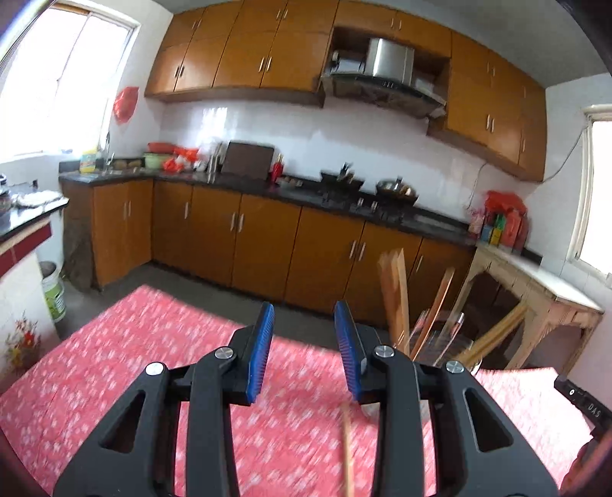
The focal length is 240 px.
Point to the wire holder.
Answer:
(444, 344)

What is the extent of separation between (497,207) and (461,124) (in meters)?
0.82

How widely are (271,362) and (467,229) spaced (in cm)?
209.0

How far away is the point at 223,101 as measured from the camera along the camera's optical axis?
177.3 cm

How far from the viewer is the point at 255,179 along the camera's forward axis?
179.4cm

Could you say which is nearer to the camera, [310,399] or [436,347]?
[436,347]

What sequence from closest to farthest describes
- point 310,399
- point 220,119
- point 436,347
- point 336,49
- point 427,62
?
point 436,347 < point 310,399 < point 427,62 < point 336,49 < point 220,119

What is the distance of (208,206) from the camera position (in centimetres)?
144.9

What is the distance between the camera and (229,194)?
1.41 metres

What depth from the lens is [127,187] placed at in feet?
3.98

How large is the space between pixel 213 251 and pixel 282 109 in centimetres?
128.4

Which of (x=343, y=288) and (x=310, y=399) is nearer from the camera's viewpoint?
(x=310, y=399)

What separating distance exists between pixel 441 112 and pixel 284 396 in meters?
1.82

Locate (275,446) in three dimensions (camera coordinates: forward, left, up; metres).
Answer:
(0.219, 0.037, -0.252)

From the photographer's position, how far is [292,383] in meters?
0.33

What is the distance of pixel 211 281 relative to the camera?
5.462ft

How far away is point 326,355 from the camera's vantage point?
1.355 ft

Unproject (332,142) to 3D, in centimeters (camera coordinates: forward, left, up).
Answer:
(176.4, -22.2, 85.1)
